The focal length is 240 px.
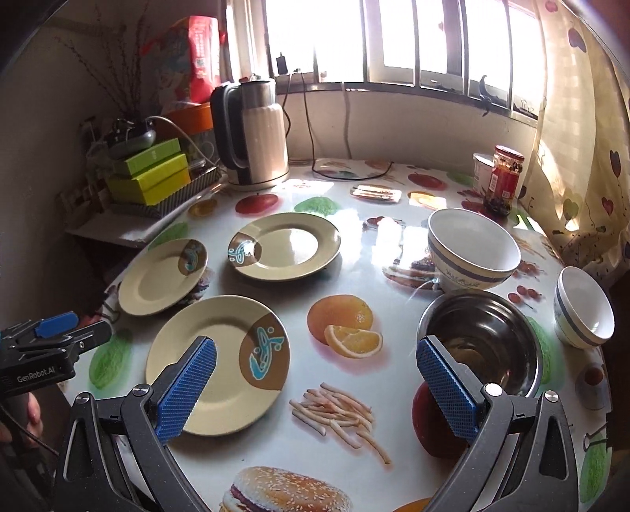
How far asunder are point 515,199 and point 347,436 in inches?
25.04

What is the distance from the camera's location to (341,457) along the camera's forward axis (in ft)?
0.453

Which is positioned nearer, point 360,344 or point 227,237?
point 360,344

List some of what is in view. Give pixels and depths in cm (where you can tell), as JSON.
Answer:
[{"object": "large white bowl", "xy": [472, 247], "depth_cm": 23.6}, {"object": "red-lidded jar", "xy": [505, 179], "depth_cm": 32.3}, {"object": "small white bowl", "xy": [584, 307]}, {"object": "steel bowl", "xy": [481, 342], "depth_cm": 18.6}, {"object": "electric kettle", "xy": [255, 134], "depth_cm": 41.2}]

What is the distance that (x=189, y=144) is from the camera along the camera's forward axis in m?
0.535

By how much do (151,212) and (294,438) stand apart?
20.61 inches

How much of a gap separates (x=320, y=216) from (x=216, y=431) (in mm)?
300

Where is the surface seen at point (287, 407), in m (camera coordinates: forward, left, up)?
(0.172, 0.022, -0.112)

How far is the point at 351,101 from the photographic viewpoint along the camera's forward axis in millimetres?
547

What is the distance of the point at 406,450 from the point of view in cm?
13.5

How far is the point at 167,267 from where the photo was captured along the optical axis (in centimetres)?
30.3

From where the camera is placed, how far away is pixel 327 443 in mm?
147

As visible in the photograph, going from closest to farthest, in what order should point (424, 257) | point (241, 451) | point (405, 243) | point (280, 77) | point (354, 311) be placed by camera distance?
point (241, 451) < point (354, 311) < point (424, 257) < point (405, 243) < point (280, 77)

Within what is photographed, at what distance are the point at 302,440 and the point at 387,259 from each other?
0.228 metres

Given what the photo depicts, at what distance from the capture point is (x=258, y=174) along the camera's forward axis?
1.533 ft

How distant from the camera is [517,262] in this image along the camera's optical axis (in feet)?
0.585

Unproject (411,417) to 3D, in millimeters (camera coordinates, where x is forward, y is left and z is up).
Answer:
(155, -77, -119)

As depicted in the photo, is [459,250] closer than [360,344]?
No
